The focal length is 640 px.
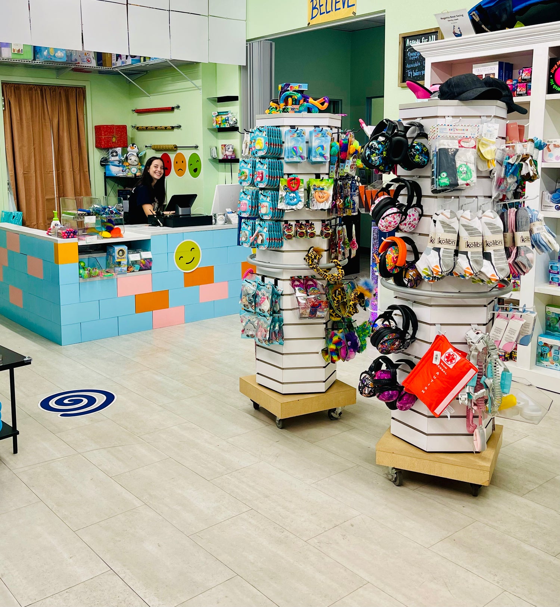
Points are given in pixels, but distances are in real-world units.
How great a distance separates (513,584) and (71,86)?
27.9ft

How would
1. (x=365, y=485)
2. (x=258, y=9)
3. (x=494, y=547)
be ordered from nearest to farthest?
(x=494, y=547) → (x=365, y=485) → (x=258, y=9)

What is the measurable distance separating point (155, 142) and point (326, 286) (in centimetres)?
610

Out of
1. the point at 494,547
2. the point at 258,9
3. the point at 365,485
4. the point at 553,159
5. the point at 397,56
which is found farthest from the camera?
the point at 258,9

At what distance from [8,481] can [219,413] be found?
51.3 inches

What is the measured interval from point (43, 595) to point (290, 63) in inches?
329

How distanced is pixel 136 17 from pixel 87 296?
3223mm

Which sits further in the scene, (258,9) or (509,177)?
(258,9)

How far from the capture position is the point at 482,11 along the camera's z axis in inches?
170

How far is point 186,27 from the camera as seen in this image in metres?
7.09

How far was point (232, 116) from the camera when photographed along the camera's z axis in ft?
25.5

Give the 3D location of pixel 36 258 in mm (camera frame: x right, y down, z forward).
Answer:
(-2142, -393, 5613)

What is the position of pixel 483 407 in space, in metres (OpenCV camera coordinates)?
(0.89, 0.45, 2.78)

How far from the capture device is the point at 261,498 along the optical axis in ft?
9.64

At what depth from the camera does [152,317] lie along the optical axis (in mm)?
5973

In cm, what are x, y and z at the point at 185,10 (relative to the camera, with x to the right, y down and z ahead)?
(-104, -323, 704)

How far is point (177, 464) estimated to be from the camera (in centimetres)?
328

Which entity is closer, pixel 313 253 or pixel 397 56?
pixel 313 253

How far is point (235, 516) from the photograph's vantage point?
2781 millimetres

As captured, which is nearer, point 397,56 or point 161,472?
point 161,472

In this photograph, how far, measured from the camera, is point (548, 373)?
4406 mm

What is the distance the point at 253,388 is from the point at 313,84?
6.85 meters

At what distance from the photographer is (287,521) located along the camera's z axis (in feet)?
8.99
